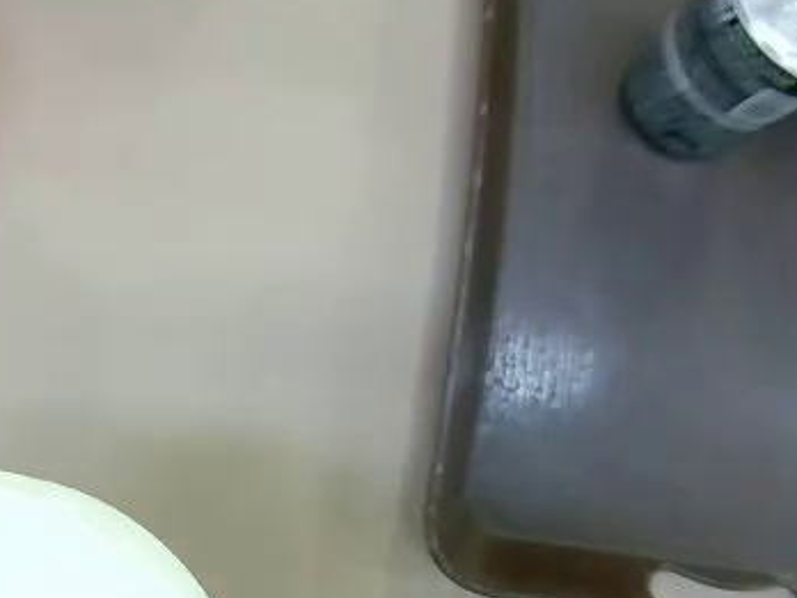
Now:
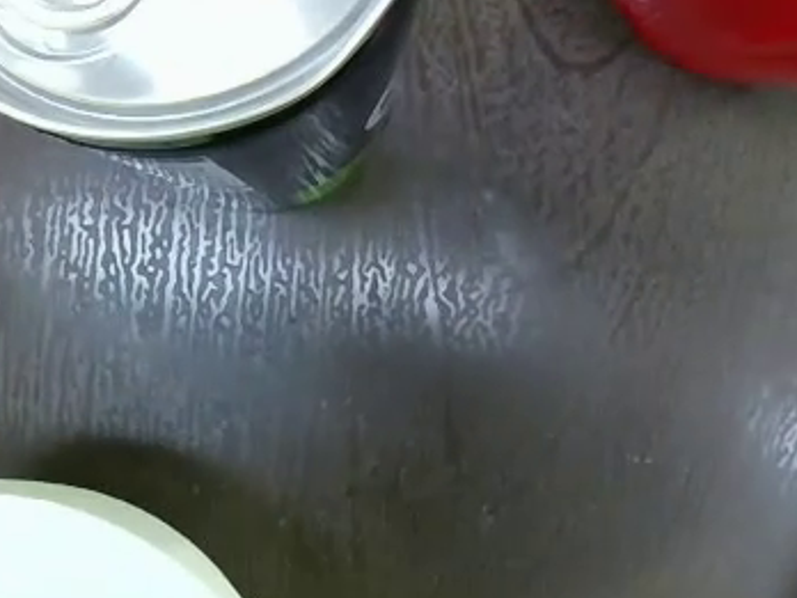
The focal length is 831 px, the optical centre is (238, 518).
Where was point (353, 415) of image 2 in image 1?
[733, 276]
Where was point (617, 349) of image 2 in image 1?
out of view
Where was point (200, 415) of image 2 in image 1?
[659, 278]
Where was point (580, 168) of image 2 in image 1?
out of view
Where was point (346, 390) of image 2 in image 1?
[728, 262]
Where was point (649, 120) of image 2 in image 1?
out of view
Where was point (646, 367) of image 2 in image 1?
out of view
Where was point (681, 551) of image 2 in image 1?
out of view
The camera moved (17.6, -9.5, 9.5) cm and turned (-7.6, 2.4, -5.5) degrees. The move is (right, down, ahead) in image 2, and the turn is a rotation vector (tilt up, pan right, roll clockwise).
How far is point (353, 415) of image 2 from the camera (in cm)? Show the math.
Same point in image 1: (733, 276)
Lens distortion: too large to triangulate
Depth by eye: about 19.1 cm
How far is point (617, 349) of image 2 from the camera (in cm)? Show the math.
Same point in image 1: out of view, so can't triangulate
Depth by eye: about 18.1 cm
